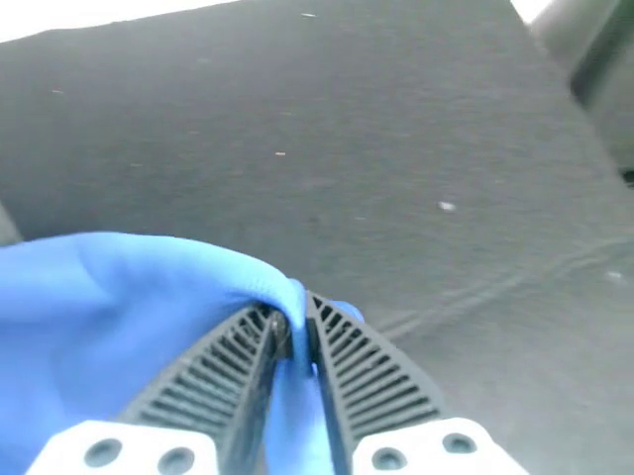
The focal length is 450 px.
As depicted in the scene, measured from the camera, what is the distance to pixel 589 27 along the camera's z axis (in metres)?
0.589

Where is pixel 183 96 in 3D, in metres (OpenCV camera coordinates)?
(-0.097, -0.103, 0.342)

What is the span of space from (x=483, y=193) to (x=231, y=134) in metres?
0.202

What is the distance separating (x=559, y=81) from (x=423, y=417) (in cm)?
41.2

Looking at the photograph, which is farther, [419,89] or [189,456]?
[419,89]

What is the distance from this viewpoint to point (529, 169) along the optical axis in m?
0.370

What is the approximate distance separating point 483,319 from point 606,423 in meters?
0.109

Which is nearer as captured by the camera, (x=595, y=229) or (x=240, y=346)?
(x=240, y=346)

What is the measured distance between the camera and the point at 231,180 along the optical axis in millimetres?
327

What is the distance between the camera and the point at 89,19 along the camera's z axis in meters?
0.348

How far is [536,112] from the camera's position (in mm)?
389

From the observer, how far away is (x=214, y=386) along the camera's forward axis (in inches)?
3.71

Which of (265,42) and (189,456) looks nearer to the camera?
(189,456)

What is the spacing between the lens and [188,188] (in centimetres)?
32.0

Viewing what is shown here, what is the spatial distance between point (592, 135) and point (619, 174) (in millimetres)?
40

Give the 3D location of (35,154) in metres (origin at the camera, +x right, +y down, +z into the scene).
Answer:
(-0.190, -0.053, 0.310)

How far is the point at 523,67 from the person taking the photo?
0.403m

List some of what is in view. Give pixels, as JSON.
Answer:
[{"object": "blue shirt", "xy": [99, 298]}]
